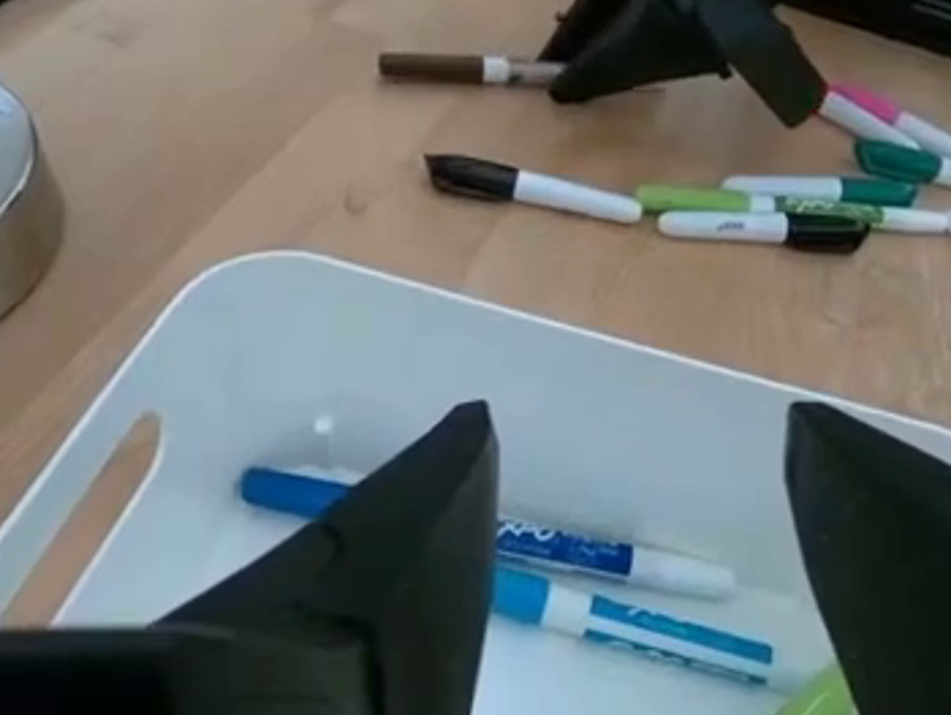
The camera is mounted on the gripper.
**Question:** Which way do you tap the green marker at (658, 194), left or right in this view, to close the gap between it and the brown marker at (471, 69)?
**Answer:** left

**Question:** After flipping this image so top swaps with bottom, is the white tray at (302, 341) on the left or right?
**Answer:** left

**Question:** From the camera's view, would pushing the brown marker at (471, 69) on its right side make it slide toward the green marker at (658, 194)?
**Answer:** no

**Question:** After the wrist spins the camera 360 degrees about its viewing axis, where does the white tray at (302, 341) appear, left or right?
**Answer:** left

